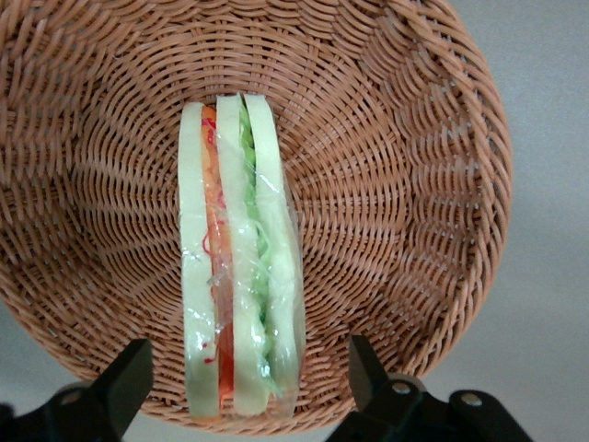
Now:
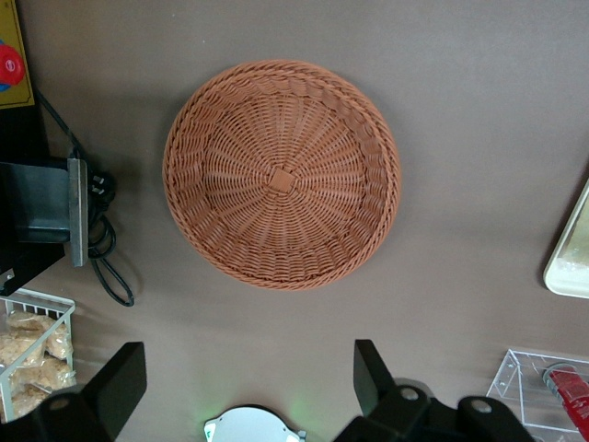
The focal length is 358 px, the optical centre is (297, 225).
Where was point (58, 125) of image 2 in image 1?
out of view
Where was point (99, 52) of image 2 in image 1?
out of view
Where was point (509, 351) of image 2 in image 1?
out of view
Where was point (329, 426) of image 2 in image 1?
out of view
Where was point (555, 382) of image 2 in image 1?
out of view
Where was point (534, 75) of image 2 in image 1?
out of view
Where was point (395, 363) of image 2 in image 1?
out of view
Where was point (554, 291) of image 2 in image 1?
out of view
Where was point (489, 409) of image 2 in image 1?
on the gripper
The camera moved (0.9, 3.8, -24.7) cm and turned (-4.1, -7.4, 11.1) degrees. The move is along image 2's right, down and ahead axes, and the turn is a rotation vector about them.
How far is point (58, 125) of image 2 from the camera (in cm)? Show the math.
In image 1: out of view, so can't triangulate
Estimated depth ≈ 48.6 cm
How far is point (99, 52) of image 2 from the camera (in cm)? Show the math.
In image 1: out of view, so can't triangulate
Estimated depth ≈ 44.4 cm
